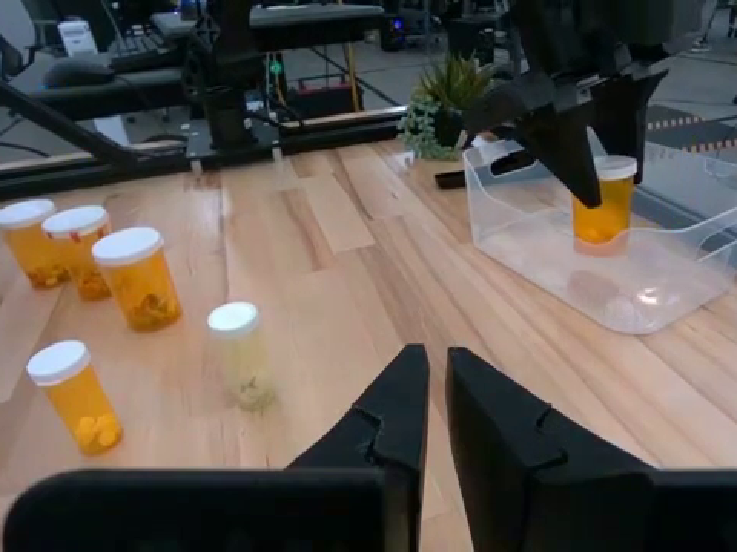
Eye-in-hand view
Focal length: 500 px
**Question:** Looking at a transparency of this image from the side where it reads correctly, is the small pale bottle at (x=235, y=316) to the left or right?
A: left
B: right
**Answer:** A

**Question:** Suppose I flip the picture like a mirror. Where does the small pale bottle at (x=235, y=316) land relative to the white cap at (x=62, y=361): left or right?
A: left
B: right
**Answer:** A

